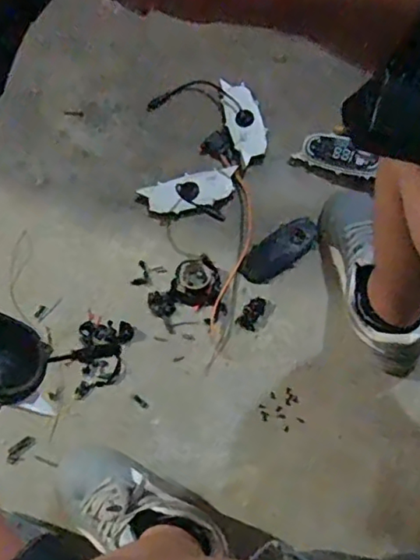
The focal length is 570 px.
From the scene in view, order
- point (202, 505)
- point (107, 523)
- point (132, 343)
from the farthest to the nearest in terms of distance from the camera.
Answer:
1. point (132, 343)
2. point (202, 505)
3. point (107, 523)

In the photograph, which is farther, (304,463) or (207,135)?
(207,135)

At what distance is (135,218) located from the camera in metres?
0.892

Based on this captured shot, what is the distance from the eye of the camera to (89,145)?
95.6 cm

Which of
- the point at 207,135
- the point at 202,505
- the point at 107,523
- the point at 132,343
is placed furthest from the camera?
the point at 207,135

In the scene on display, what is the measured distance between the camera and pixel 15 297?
0.858 metres

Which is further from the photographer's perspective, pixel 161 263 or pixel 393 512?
pixel 161 263

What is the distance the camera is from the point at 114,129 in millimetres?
964

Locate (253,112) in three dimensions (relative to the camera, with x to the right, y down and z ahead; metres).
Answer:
(0.070, -0.260, 0.903)

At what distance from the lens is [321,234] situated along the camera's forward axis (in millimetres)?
843

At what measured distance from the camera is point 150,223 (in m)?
0.887

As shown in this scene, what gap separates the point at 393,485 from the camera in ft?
2.398

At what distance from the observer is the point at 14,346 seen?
315 millimetres

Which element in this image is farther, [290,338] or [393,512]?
[290,338]

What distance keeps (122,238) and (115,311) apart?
11.6cm

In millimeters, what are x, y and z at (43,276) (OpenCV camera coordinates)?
(-244, -5, 865)

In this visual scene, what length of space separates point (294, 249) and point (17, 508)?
533 mm

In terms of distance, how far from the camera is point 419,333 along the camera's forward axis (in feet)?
2.253

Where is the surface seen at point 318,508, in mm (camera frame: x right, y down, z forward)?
(146, 306, 738)

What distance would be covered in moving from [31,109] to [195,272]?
0.388 m

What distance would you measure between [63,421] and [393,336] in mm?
468

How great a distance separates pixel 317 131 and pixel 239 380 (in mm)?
394

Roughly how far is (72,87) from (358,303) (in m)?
0.593
